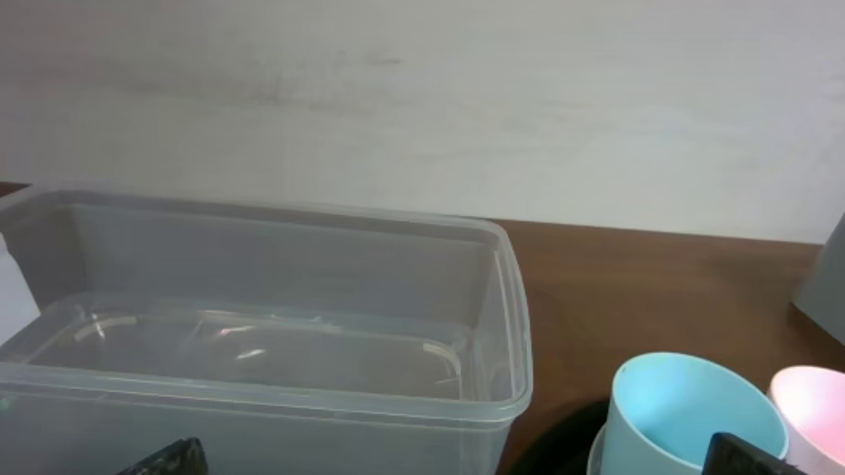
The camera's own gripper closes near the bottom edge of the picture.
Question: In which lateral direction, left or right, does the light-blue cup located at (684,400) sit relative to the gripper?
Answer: Right

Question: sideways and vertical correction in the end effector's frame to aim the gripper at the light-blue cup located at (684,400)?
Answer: 4.6 inches to the right and 3.9 inches down

